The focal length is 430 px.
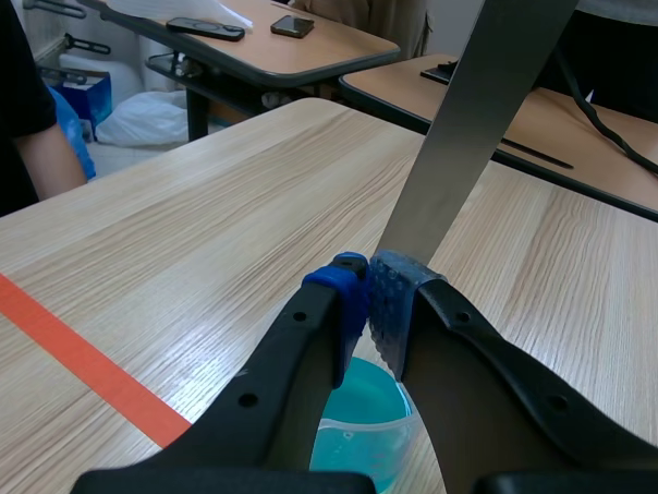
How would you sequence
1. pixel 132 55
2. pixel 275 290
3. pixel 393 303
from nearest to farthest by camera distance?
pixel 393 303 → pixel 275 290 → pixel 132 55

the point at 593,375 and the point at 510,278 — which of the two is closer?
the point at 593,375

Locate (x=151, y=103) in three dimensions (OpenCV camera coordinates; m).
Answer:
(-0.840, -0.684, 2.044)

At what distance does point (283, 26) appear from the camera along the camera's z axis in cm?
106.5

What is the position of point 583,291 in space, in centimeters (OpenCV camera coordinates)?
(24.9, 4.4, 41.2)

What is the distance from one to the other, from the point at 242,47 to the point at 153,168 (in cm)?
56.8

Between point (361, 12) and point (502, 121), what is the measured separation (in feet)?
4.300

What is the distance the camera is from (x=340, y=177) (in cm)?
52.2

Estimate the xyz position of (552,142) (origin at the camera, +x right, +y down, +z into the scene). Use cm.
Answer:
(38.1, -17.8, 72.1)

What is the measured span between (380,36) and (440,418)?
1.386 meters

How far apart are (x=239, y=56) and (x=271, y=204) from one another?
56.3 cm

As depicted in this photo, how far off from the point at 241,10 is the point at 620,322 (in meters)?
1.198

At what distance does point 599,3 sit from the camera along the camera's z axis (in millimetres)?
843

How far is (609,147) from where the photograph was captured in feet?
2.437

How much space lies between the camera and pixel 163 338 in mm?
305

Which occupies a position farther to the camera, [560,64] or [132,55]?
[132,55]

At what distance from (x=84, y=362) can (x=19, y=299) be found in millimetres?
84

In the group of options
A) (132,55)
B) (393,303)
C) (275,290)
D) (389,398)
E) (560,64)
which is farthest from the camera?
(132,55)

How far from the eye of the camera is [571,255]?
18.00 inches

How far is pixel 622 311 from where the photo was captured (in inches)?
15.60

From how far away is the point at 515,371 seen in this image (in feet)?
0.236

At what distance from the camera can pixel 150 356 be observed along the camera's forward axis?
0.958ft
